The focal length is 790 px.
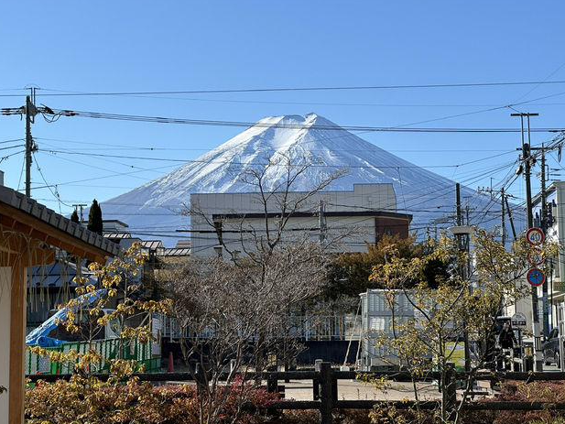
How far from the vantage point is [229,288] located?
2563cm

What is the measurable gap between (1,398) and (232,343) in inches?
141

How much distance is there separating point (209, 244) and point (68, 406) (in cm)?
4630

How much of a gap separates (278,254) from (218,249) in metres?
9.78

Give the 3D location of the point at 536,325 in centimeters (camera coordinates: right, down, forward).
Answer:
(857, 384, 2669)

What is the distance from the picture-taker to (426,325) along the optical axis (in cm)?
975

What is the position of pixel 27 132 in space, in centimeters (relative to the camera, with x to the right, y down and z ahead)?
(-941, -294, 2913)

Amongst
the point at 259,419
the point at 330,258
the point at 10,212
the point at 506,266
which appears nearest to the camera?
the point at 10,212

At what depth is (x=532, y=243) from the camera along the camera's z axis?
387 inches

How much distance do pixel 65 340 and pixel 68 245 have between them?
21.1 metres

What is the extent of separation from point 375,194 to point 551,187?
46.4 feet

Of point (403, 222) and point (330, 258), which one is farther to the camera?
point (403, 222)

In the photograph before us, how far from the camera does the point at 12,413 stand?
8004 mm

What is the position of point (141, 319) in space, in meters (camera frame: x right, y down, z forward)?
(-5.85, 4.45, 32.73)

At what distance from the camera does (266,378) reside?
471 inches

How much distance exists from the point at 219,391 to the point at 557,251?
501cm

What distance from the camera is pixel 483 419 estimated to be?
11.9 meters

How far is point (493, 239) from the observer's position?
9709 mm

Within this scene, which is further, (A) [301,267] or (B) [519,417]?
(A) [301,267]

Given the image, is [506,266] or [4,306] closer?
[4,306]

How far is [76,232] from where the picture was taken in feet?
23.0

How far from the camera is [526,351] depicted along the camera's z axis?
25782 mm

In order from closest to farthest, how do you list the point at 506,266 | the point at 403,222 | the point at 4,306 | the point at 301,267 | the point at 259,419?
the point at 4,306 → the point at 506,266 → the point at 259,419 → the point at 301,267 → the point at 403,222
